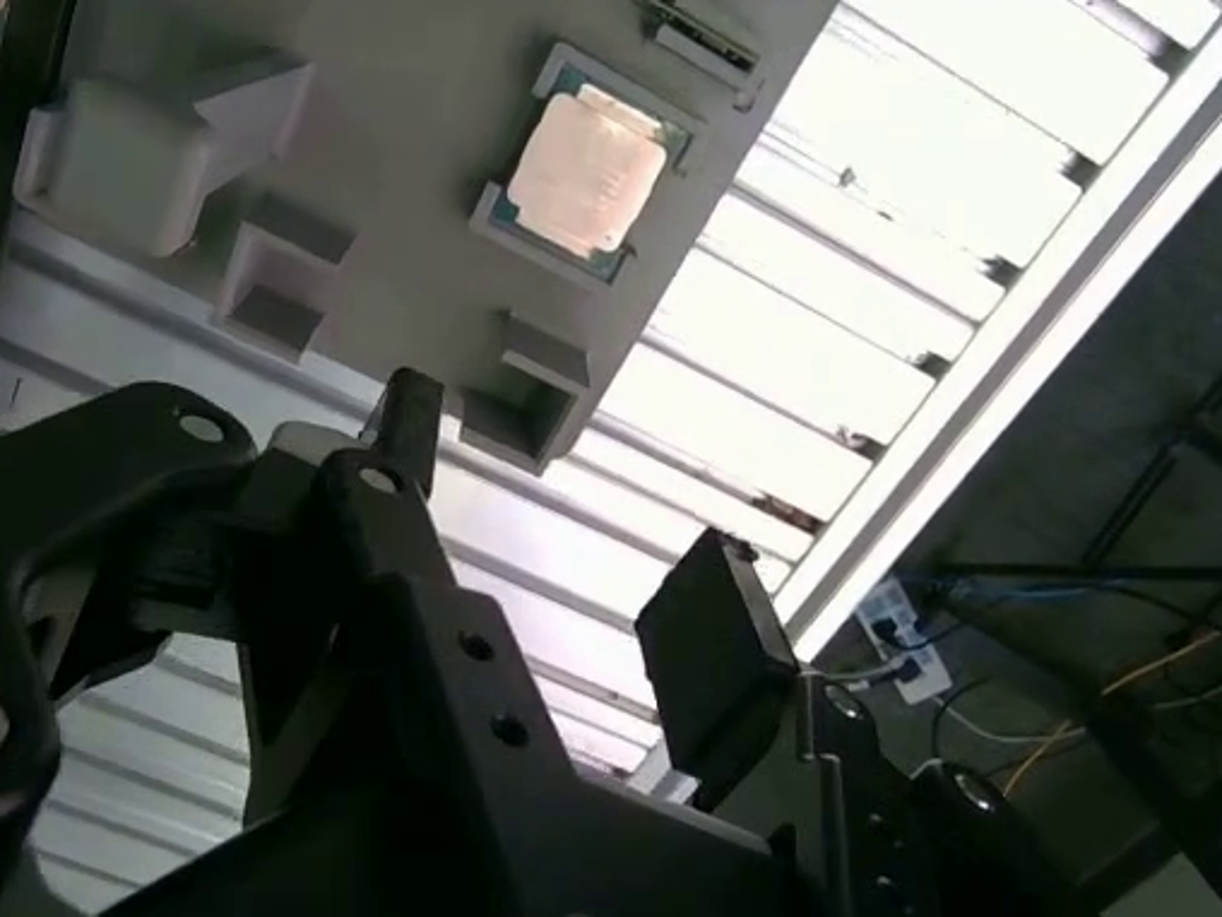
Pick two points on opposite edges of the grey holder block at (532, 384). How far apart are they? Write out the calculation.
Actual size ≈ 4.7 cm
Endpoints: (498, 456), (554, 339)
Size in pixels = sqrt((554 - 498)^2 + (456 - 339)^2) = 130 px
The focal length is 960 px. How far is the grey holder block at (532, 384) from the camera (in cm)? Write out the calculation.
Depth = focal length * actual size / size in pixels = 960 * 4.7 / 130 = 34.7 cm
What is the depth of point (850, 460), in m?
0.38
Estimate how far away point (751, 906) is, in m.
0.08
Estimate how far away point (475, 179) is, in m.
0.33
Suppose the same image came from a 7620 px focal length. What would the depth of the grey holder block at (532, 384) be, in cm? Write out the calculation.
Depth = focal length * actual size / size in pixels = 7620 * 4.7 / 130 = 275.5 cm
